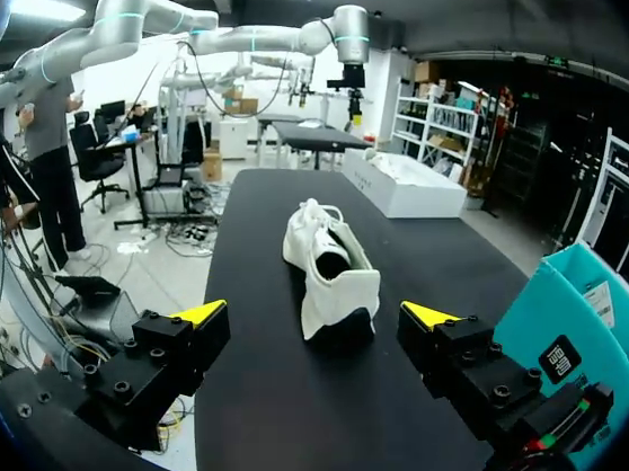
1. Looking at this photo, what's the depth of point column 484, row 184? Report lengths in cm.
290.6
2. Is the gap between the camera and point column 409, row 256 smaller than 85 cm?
Yes.
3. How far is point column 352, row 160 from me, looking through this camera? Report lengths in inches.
31.9
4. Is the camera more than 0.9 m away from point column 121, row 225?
Yes.
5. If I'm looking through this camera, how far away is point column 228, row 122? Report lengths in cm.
331.2
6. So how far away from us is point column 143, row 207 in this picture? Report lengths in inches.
64.0
